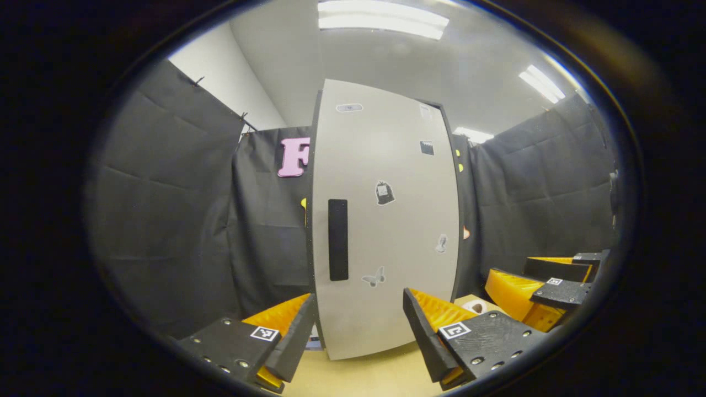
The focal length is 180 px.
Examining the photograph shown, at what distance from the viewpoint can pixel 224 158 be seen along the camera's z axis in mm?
900

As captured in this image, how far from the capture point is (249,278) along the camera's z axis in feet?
2.356

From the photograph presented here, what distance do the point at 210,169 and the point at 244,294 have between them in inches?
34.43

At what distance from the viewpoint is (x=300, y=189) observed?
915mm

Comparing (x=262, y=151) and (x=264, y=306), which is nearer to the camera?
(x=264, y=306)

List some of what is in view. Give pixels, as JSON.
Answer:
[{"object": "light wooden table", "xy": [375, 377]}, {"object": "black vertical handle", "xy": [337, 240]}]

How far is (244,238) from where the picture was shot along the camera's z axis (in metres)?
0.787

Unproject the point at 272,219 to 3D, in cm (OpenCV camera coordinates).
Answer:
(-42.5, 10.6, 85.5)

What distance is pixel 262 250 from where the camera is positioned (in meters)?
0.792

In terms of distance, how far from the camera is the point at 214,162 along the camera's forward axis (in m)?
0.861

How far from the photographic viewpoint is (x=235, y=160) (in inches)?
34.61

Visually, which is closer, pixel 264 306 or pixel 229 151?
pixel 264 306

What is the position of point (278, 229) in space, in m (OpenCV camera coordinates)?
(-0.383, 0.165, 0.844)

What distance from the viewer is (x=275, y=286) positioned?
744mm

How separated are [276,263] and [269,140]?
0.834 metres

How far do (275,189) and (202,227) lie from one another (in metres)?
0.520

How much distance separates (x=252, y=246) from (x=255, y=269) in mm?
143
